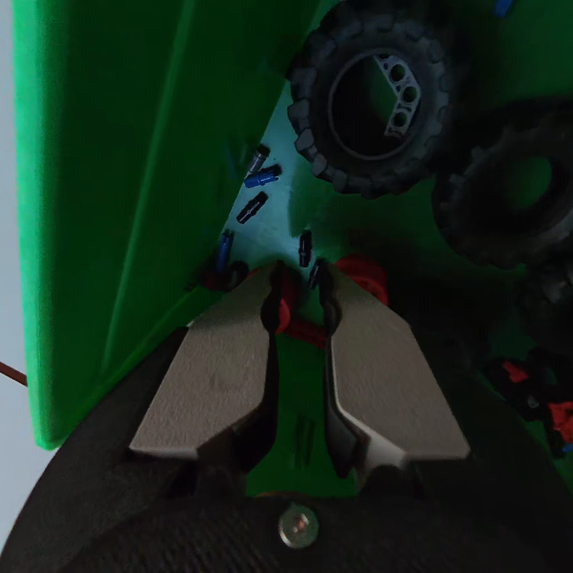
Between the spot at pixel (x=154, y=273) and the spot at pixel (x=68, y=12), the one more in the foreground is the spot at pixel (x=68, y=12).
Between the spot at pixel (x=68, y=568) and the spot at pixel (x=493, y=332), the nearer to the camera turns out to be the spot at pixel (x=68, y=568).
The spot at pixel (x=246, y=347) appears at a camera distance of 8.8 cm.
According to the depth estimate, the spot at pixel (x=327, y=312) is 10.6 cm from the camera.
